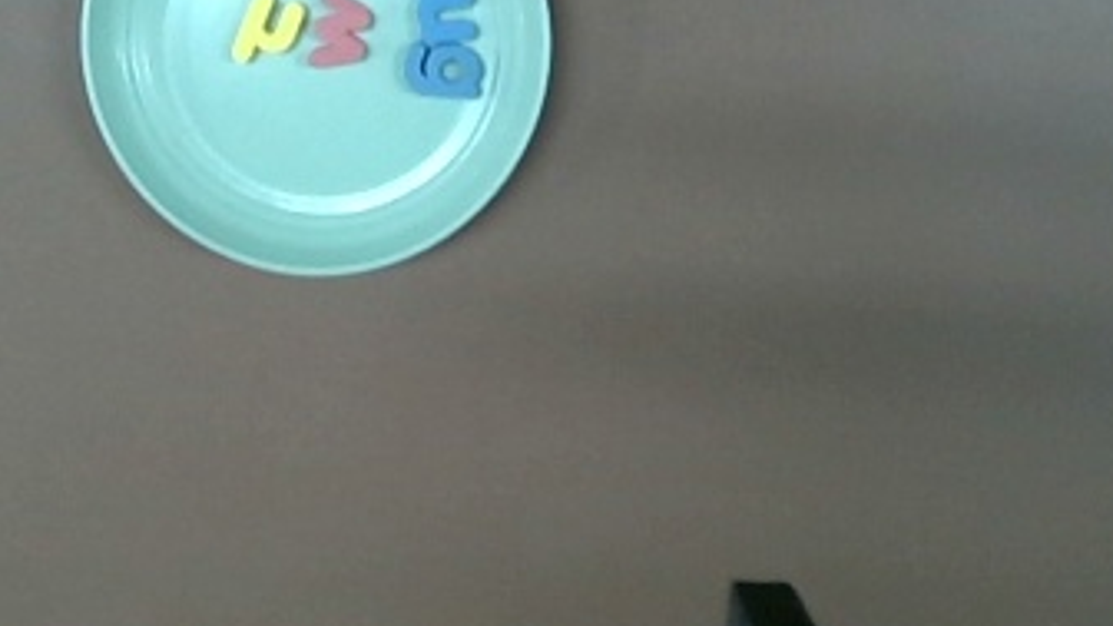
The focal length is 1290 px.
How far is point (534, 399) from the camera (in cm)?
59.1
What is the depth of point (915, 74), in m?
0.56
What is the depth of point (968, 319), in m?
0.58
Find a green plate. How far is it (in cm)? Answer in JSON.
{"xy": [313, 4], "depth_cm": 56.3}
